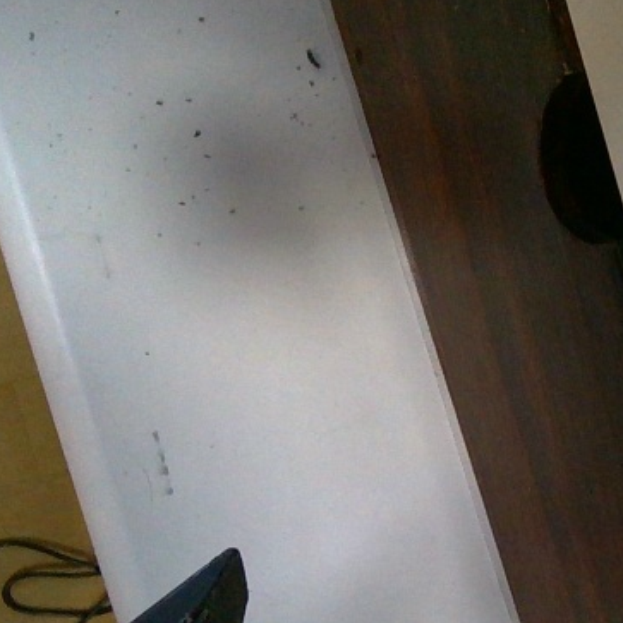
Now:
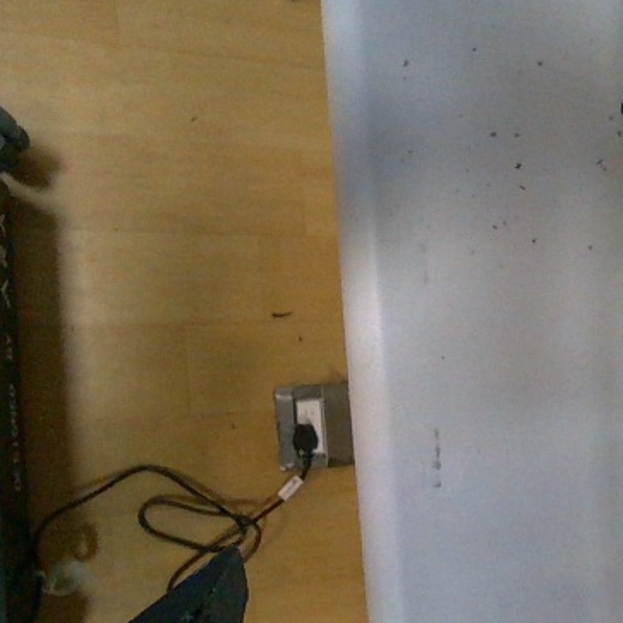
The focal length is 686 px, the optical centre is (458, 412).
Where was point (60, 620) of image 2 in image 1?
out of view
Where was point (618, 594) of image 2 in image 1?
[408, 565]
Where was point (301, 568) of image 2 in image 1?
hidden
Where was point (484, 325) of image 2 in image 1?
[191, 310]
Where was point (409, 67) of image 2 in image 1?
[38, 40]
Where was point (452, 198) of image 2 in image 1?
[123, 178]
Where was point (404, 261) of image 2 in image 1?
[77, 257]
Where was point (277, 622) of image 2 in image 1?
out of view
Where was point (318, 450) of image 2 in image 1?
hidden
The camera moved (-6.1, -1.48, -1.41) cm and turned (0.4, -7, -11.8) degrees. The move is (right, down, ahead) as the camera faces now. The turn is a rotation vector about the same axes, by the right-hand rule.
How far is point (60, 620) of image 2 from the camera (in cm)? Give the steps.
Match in image 1: out of view, so can't triangulate
Estimated depth ≈ 86.2 cm
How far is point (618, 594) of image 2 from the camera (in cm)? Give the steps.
Match in image 1: (408, 565)
Lens distortion: small
Without the rotation = (408, 565) rotated by (-0.4, 7, 11.8) degrees = (461, 565)
Parallax in x = 461 - 618 = -157 px
Pixels from centre = 461 - 458 = 3 px
Depth = (focal length * move right - pixels from centre * move ahead) / parallax = (686 * (-6.1) - 3 * (-1.41)) / (-157) = (-4184.6 - (-4.23)) / (-157) = -4180.37 / (-157) = 26.6 cm
